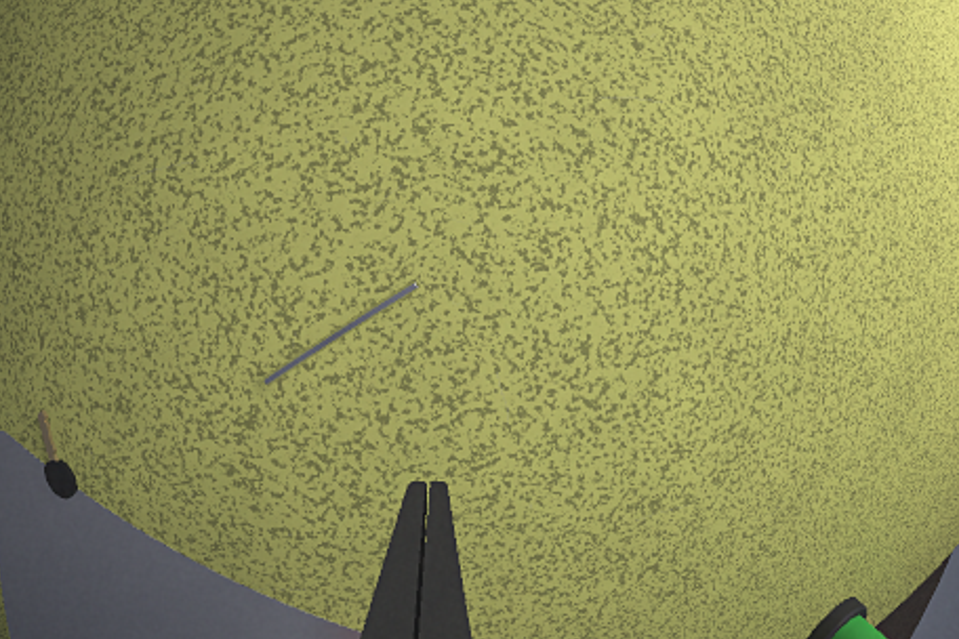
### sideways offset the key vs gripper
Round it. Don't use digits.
Left: eight inches

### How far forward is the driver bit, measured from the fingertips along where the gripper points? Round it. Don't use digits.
Three inches

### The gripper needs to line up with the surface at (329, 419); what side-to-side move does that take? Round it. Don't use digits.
Left: two inches

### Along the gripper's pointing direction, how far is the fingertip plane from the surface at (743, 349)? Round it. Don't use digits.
Four inches

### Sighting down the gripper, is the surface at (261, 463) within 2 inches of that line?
No

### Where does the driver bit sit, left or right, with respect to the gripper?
Left

